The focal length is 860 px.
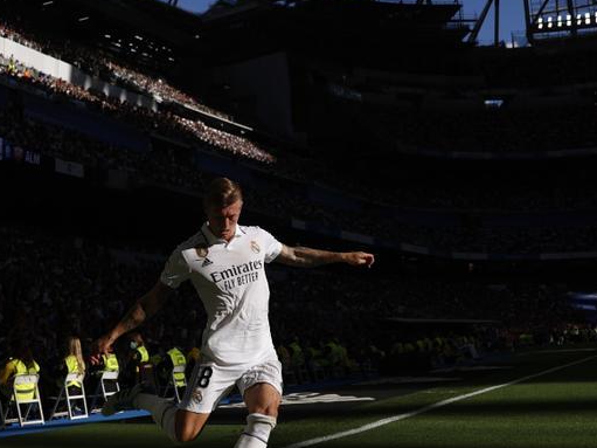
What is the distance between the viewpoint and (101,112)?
36.8 meters

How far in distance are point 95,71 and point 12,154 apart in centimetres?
1796

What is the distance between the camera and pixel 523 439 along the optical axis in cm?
898

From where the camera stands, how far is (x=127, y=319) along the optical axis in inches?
201

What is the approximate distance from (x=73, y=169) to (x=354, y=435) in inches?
726

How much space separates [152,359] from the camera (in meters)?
19.2

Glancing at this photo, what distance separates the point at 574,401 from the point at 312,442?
5655 mm

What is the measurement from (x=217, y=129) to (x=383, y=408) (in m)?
34.9

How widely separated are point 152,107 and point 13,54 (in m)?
8.49

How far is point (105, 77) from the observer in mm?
40621

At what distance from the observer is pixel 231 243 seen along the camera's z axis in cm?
507

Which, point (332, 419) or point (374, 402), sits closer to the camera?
point (332, 419)

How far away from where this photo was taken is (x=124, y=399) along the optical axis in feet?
18.7

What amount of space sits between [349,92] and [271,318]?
2702 cm

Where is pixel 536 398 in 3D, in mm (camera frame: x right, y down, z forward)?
(3715, 2716, 14210)

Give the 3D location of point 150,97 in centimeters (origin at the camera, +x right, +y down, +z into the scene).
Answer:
(-751, -636, 4254)

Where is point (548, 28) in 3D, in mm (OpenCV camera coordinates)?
(18235, -14406, 64197)

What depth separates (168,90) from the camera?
151 ft

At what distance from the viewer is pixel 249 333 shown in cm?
507
